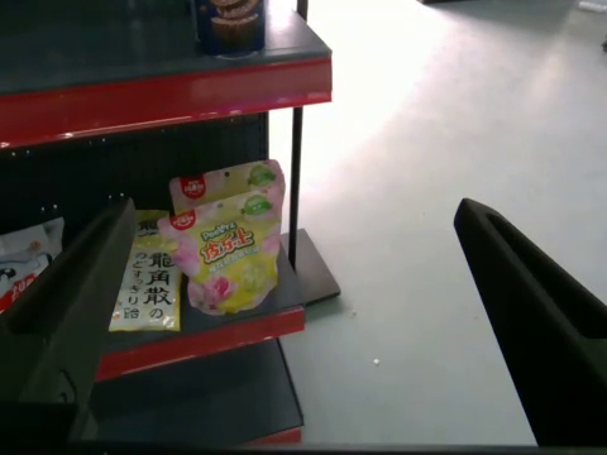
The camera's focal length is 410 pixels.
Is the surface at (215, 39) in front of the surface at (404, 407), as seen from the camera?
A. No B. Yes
B
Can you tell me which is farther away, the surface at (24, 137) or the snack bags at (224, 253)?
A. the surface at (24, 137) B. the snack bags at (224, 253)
B
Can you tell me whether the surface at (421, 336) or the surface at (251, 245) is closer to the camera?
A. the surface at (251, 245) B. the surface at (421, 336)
A
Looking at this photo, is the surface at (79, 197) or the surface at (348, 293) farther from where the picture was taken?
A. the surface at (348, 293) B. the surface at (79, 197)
A
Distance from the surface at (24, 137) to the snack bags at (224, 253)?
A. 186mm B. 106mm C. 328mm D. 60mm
C
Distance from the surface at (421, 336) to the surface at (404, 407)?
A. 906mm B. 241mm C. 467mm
B
